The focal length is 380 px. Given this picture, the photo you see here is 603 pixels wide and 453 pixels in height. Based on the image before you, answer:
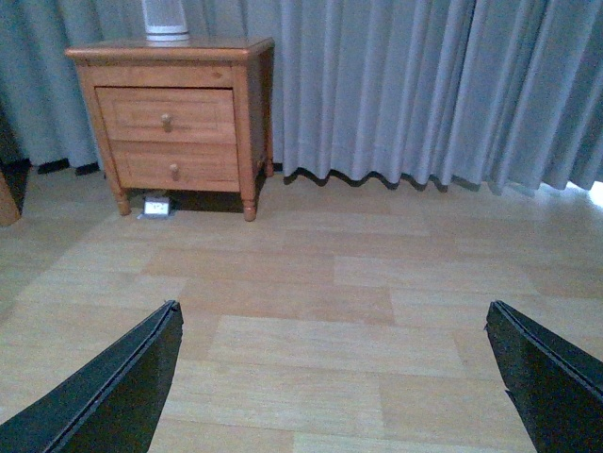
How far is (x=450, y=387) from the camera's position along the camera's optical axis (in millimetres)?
696

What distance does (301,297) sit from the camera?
2.983 feet

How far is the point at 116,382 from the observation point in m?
0.071

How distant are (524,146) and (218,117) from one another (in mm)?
884

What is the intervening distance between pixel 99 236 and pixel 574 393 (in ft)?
3.989

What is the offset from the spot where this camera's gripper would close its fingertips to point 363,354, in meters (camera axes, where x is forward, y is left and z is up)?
(0.665, -0.118, -0.229)

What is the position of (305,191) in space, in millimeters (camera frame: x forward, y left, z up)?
(1353, -14, 143)

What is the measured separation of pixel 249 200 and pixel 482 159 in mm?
709

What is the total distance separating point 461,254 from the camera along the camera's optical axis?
106.3 centimetres

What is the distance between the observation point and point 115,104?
959 mm

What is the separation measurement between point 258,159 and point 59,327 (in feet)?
2.166

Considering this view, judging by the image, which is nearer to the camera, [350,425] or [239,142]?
[350,425]

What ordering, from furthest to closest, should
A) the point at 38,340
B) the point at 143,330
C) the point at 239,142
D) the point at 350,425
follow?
1. the point at 239,142
2. the point at 38,340
3. the point at 350,425
4. the point at 143,330

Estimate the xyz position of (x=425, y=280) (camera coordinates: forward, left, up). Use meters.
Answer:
(0.971, -0.320, -0.129)

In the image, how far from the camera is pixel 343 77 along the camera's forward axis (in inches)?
41.63

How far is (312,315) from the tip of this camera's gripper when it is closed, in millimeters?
779

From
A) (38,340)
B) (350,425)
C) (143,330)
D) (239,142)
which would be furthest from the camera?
(239,142)

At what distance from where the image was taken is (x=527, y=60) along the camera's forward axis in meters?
0.992

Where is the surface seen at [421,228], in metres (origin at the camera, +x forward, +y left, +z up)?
(1.160, -0.371, 0.007)

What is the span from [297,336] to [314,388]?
0.136 metres

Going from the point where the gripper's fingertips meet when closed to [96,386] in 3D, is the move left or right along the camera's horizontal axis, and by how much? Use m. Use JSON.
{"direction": "left", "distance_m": 0.046}

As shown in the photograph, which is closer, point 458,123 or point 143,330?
point 143,330

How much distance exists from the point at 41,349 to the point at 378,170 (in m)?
1.021

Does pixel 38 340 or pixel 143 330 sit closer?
pixel 143 330

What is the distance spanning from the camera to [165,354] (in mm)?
90

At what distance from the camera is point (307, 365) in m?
0.739

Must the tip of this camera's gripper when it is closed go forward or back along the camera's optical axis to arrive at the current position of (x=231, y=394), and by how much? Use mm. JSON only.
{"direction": "forward", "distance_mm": 578}
